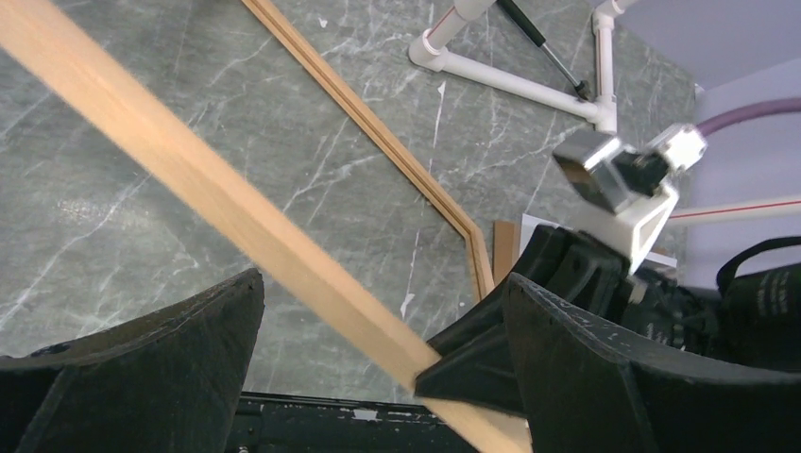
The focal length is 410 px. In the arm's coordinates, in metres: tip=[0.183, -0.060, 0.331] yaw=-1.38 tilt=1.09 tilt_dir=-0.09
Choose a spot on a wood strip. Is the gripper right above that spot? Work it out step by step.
Wood strip: at (42, 40)
Spot straight below the gripper: (319, 277)
Offset right in the picture ≈ -0.127 m
Offset up in the picture ≈ 0.102 m
Picture right, in the arm's axes = (cos(yaw), sin(yaw)) = (cos(-1.38), sin(-1.38)) = (0.190, -0.982)
Picture up, in the arm's axes = (-sin(yaw), cos(yaw)) = (0.982, 0.190)
Move = offset right × picture right + offset up × picture up = -0.127 × (0.190, -0.982) + 0.102 × (0.982, 0.190) = (0.076, 0.144) m
New position = tip + move = (0.183, -0.060) + (0.076, 0.144) = (0.259, 0.084) m
Length of the move = √(0.076² + 0.144²) = 0.163 m
Lined up (within 0.02 m)? 0.163 ≥ 0.02, so no
